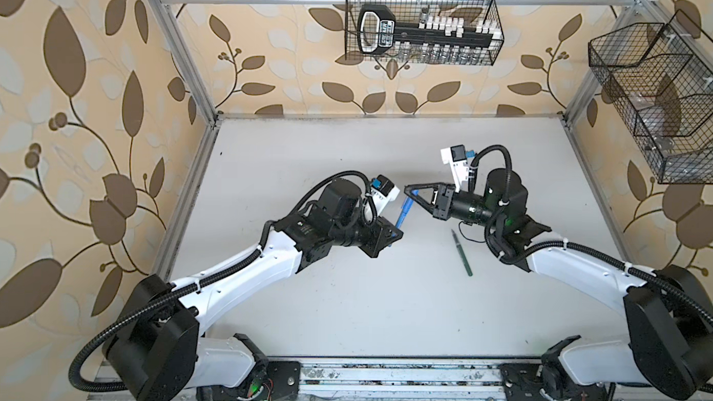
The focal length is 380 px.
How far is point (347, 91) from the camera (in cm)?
118.8
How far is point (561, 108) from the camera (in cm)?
123.7
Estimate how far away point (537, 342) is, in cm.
80.0
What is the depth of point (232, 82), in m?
1.169
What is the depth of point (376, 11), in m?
0.817
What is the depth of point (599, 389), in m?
0.737
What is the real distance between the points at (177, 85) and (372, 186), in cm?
71.7
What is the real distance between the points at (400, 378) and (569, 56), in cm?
94.9
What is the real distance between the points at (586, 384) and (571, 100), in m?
0.854
